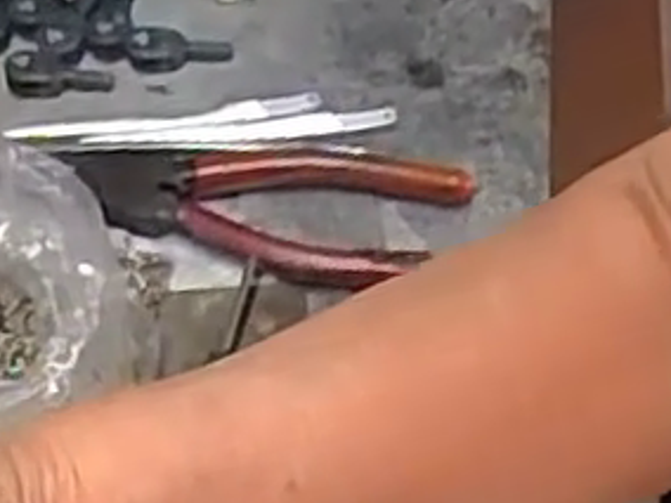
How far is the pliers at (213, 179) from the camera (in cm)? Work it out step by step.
Edge pixels: (66, 164), (476, 187)
Real span parallel to the image plane ≈ 13.1 cm
Span in the image = √((476 - 66)² + (187 - 164)²) = 411 px
Focal length ≈ 1410 px
Distance from the camera = focal length · real span / span in the image = 1410 · 13.1 / 411 = 44.9 cm
